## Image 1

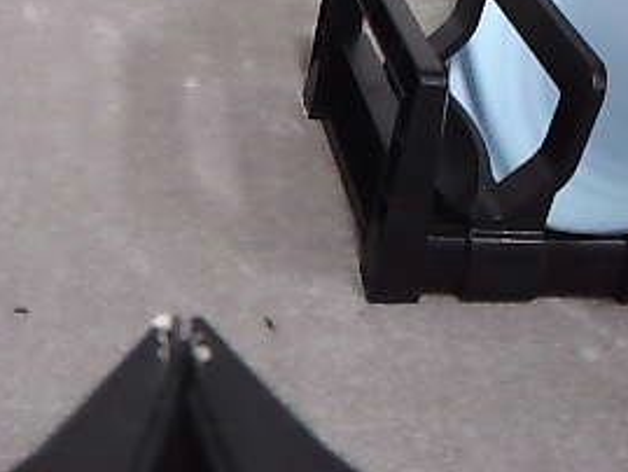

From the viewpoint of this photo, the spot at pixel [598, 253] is 33.5 cm away.
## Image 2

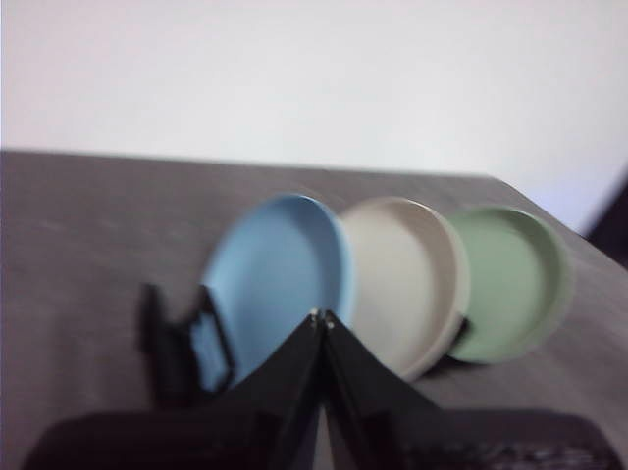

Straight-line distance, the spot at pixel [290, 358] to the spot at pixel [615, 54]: 124.8 cm.
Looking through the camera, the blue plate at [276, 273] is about 43.0 cm away.
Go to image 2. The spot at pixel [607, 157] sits 131.4 cm from the camera.
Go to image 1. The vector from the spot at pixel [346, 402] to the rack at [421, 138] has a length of 7.4 cm.
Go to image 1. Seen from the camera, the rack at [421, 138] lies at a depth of 29.6 cm.
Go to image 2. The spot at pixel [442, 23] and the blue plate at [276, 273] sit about 63.1 cm from each other.
